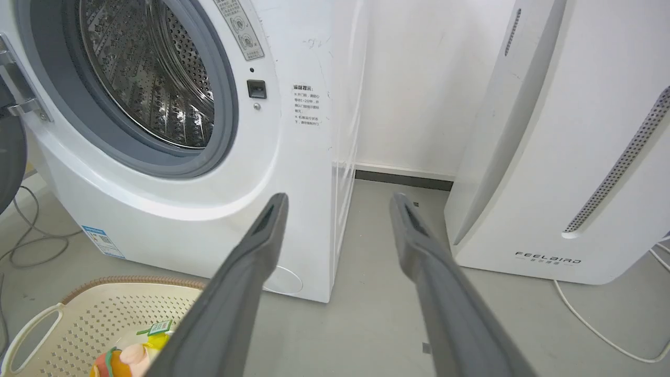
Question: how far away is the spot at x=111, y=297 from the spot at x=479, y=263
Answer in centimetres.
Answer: 81.8 cm

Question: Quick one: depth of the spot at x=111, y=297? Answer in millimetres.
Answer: That's 485 mm.

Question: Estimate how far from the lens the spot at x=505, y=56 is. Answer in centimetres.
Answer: 48.6 cm or so.

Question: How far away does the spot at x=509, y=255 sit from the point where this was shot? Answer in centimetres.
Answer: Its depth is about 60.8 cm.

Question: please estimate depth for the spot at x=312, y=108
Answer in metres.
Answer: Roughly 0.301 m.

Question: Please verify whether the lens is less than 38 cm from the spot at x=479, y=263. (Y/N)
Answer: N

